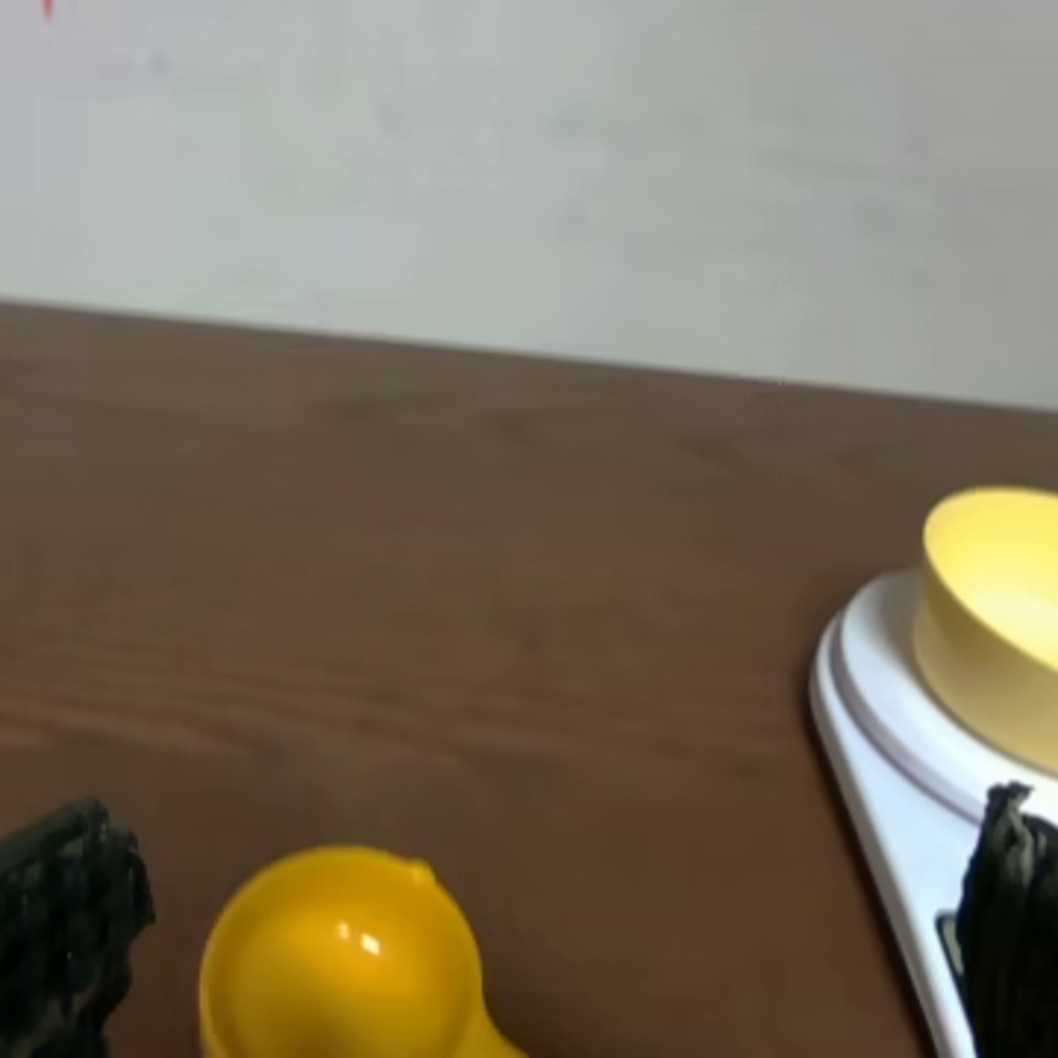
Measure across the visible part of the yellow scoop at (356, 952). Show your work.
Actual span ≈ 6.3 cm
Edge pixels: (204, 952), (477, 952)
Span in pixels = 477 - 204 = 273 px
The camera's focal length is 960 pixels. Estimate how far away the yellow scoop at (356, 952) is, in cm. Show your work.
Depth = focal length * actual span / span in pixels = 960 * 6.3 / 273 = 22.2 cm
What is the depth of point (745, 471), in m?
0.53
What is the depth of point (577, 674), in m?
0.36
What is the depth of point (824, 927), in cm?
28.5
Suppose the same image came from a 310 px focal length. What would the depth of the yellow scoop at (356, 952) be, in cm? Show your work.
Depth = focal length * actual span / span in pixels = 310 * 6.3 / 273 = 7.2 cm
